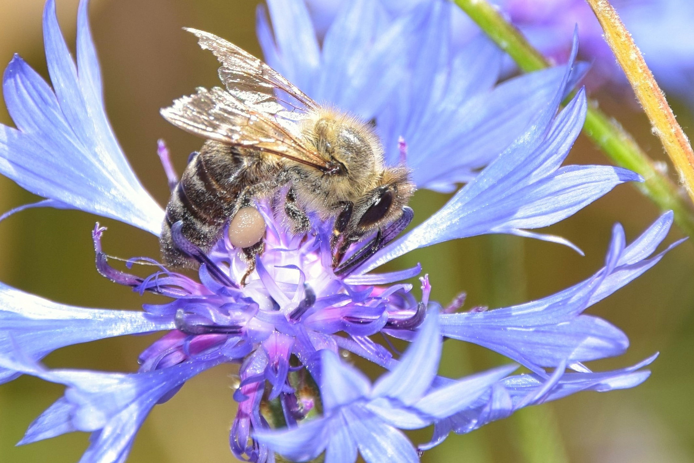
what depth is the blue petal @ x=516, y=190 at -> 67 millimeters
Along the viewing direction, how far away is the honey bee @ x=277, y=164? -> 68 millimeters
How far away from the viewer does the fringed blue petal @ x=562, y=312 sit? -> 61 millimeters
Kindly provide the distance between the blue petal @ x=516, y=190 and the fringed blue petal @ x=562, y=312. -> 8 millimeters
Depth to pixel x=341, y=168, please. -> 67 millimeters
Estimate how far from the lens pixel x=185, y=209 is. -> 68 millimeters
